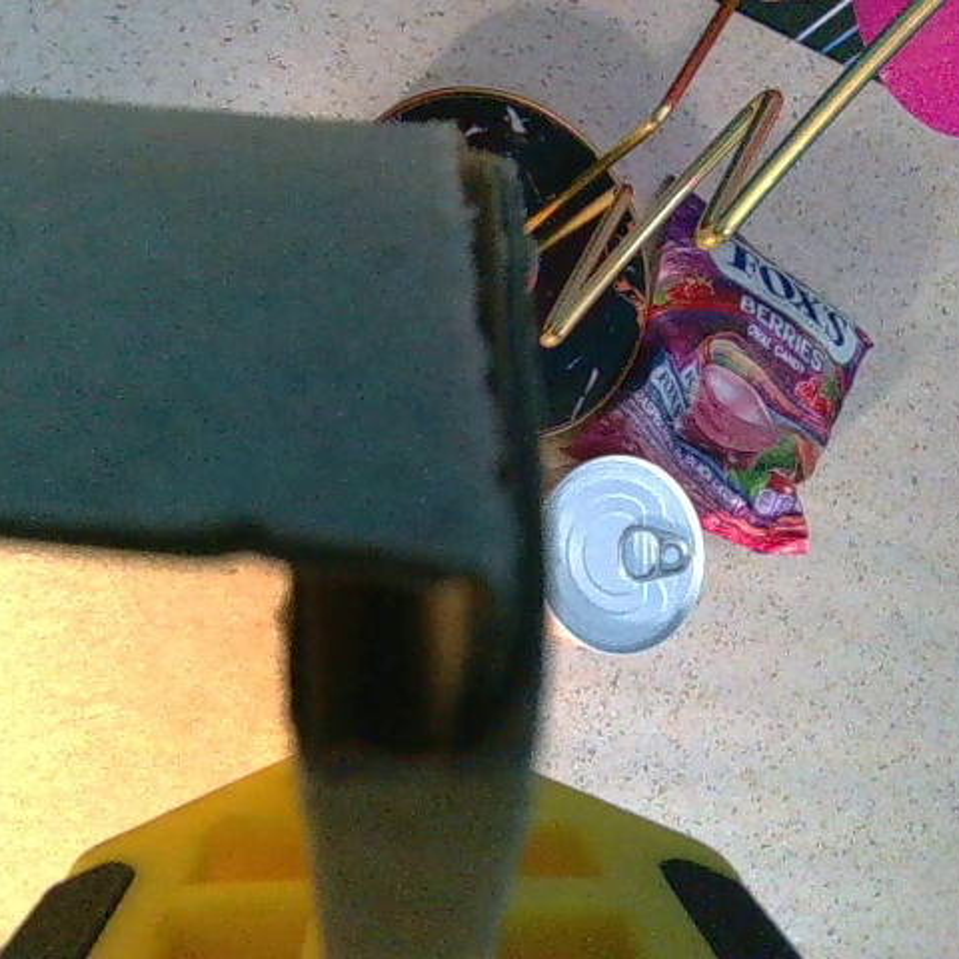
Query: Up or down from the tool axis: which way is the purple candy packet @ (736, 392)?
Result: Down
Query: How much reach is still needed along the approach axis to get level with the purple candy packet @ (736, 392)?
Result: Approximately 27.0 cm
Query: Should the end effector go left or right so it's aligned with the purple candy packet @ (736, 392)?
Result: Right
